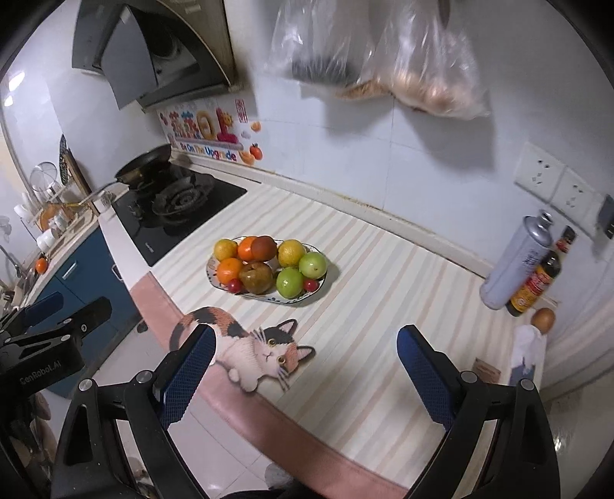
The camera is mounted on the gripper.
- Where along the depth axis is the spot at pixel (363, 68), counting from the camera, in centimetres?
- 29.6 cm
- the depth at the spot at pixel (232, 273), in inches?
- 18.6 in
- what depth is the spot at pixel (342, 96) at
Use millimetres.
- 370 mm
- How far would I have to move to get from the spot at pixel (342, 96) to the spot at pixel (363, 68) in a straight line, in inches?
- 3.1 in
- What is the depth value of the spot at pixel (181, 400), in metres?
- 0.076 m
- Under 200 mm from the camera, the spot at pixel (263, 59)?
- no
